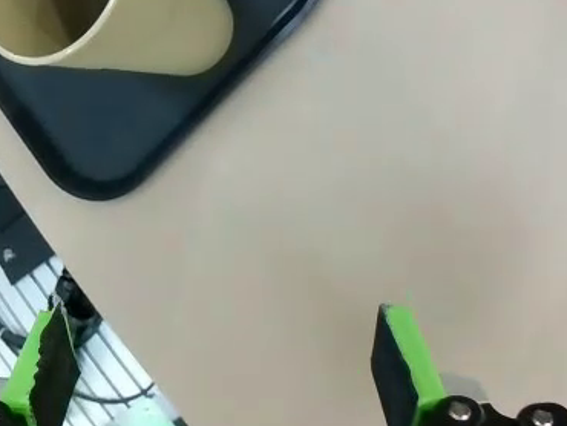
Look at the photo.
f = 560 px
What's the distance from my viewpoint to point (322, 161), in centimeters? 34.8 cm
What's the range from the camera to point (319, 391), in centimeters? 36.7 cm
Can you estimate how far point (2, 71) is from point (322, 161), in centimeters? 26.5 cm
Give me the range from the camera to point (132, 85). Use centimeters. 36.7 cm
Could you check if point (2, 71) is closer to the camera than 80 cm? yes
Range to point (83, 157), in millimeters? 383 mm
